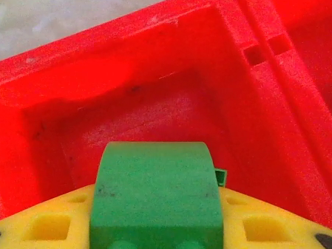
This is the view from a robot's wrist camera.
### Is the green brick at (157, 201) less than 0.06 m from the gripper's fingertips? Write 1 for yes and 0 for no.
1

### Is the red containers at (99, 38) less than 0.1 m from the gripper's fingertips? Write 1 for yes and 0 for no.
1

